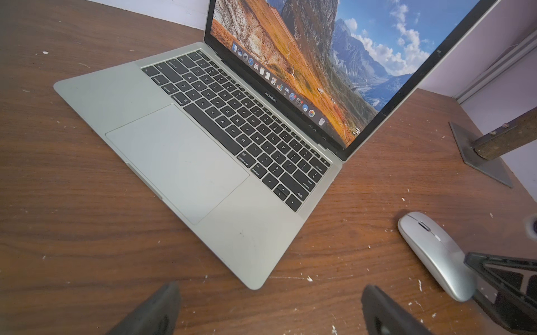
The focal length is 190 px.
Measured from the camera, the silver-grey mouse at (x=433, y=249) is 268 millimeters away.
The lateral offset of the silver-grey mouse at (x=433, y=249) from the gripper fingertips is 235 millimeters to the right.
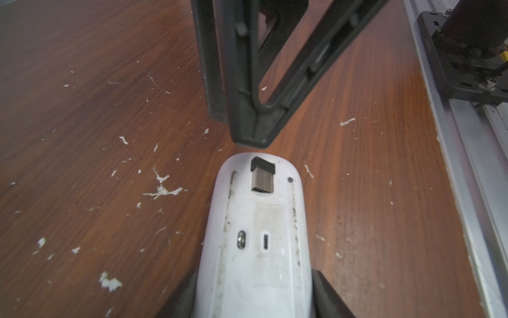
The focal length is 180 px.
Measured from the camera, the upturned mouse is 88 millimeters away.
The lateral offset of the upturned mouse from the gripper fingertips is 1 millimeter to the right.
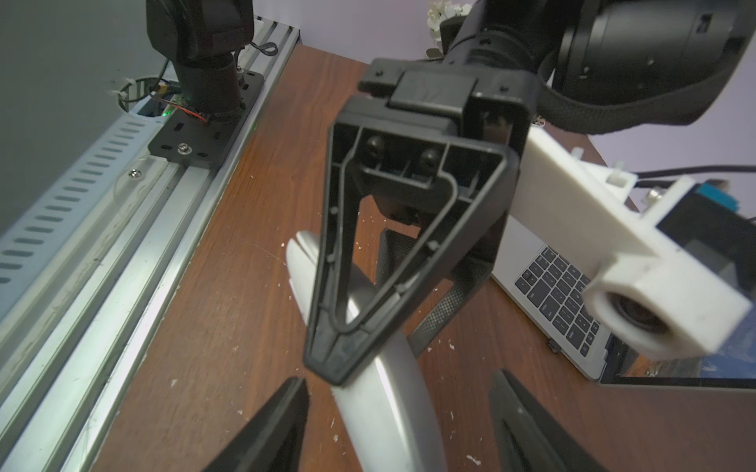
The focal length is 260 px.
Measured from the camera, the wireless mouse receiver at (x=553, y=345) is 286 millimeters away.
The lateral offset of the wireless mouse receiver at (x=553, y=345) from the gripper fingertips is 176 millimeters to the right.
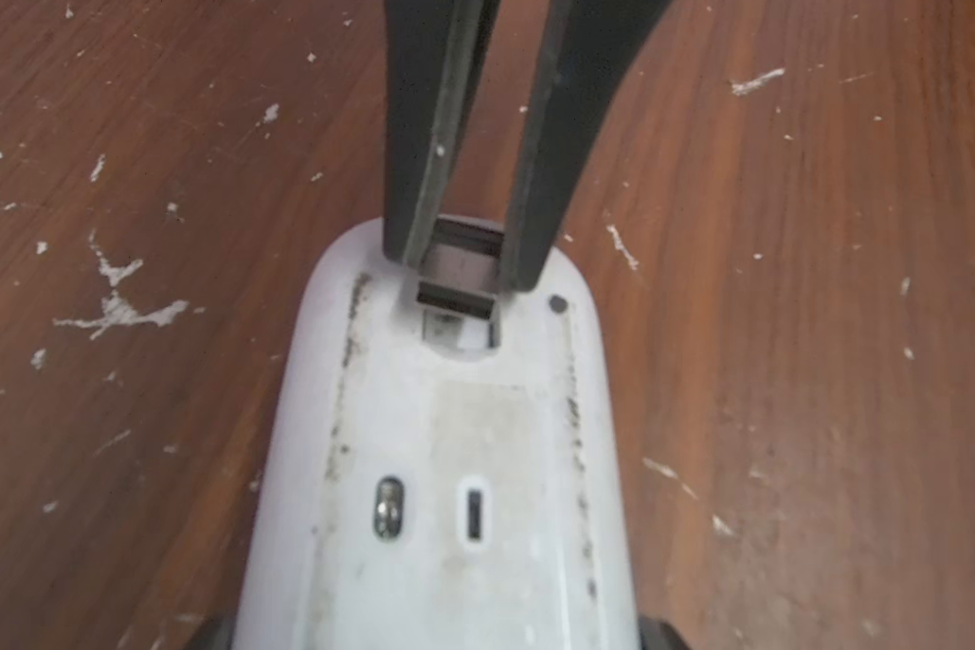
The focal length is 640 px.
Measured from the camera, the wireless mouse receiver at (x=455, y=270) is 111 millimeters away.
The lateral offset of the wireless mouse receiver at (x=455, y=270) from the gripper fingertips is 4 millimeters to the right.
